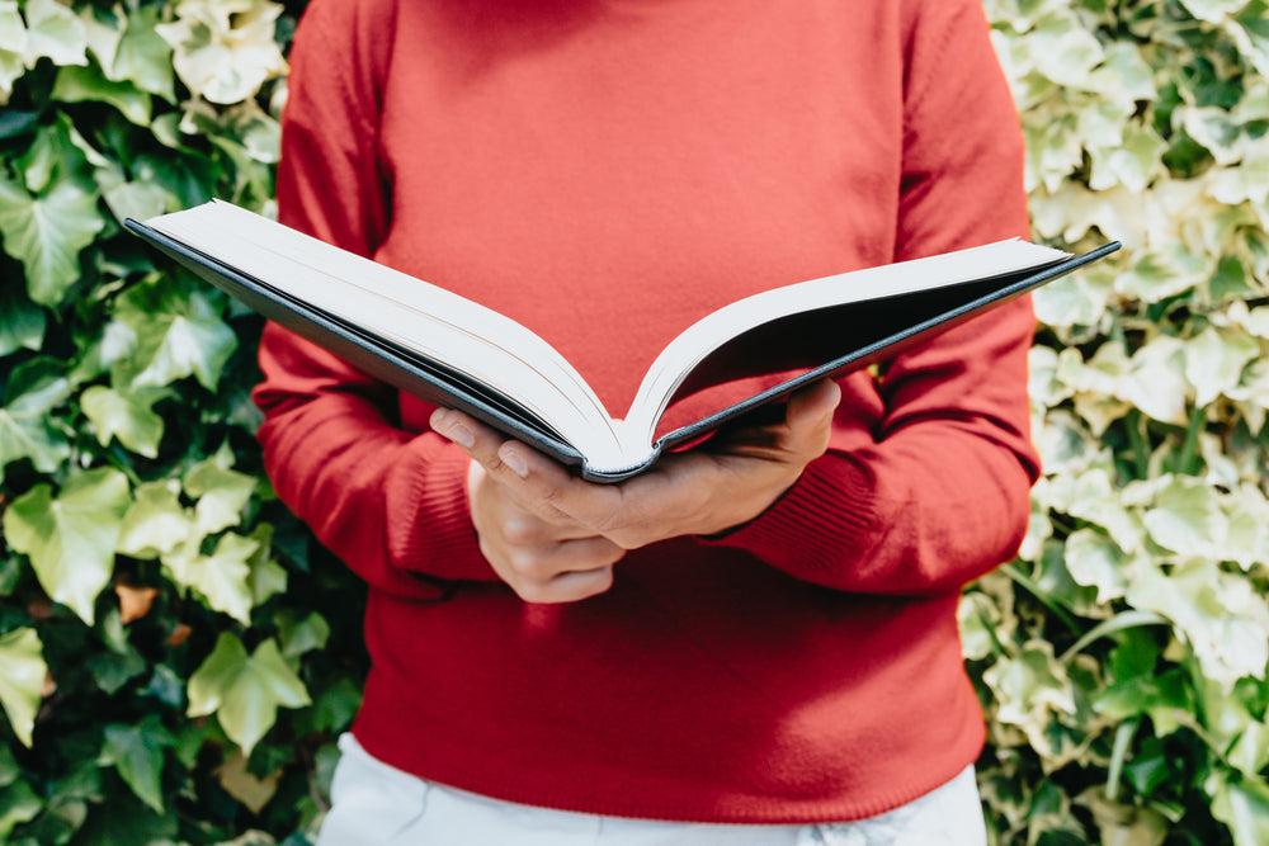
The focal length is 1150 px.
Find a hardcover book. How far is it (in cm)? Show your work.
Location: (537, 376)
Opposite edges: (126, 223), (1116, 246)
Apparent span = sqrt((1116 - 126)**2 + (246 - 223)**2) = 990 px
Actual span ~ 41.0 cm
Distance from the camera = focal length * actual span / apparent span = 1150 * 41.0 / 990 = 47.6 cm
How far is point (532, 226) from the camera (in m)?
0.698
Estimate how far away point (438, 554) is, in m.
0.667
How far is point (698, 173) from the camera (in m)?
0.695
